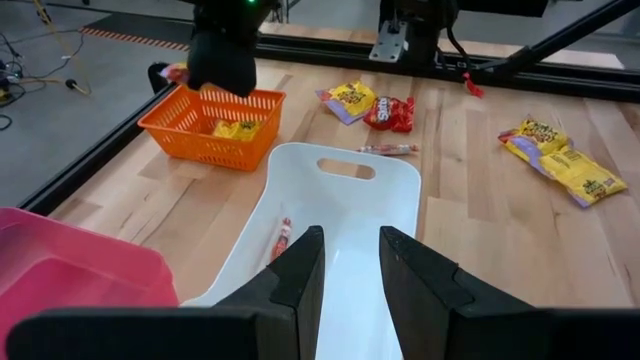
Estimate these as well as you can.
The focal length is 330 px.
> Which way and how far, horizontally and vertically, to line the fingers up with the pink bin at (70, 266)? (Unit: metres)
0.257 to the left and 0.128 down
> From the wrist camera view, how far is the shiny red candy packet at (390, 116) from the fingertips? (Unit: metres)
0.369
> Estimate how far from the lens the pink bin is. (Unit: metres)
0.312
